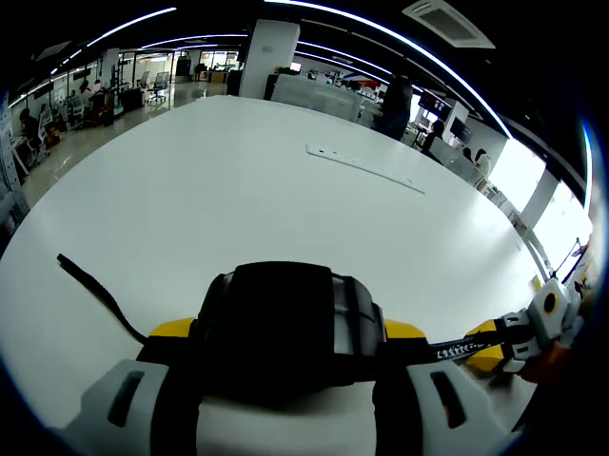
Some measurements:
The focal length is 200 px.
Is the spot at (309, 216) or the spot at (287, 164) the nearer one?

spot at (309, 216)

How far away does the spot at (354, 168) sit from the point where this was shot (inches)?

14.6

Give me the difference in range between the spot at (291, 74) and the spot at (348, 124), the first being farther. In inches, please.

67.3

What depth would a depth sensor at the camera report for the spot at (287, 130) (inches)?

17.7

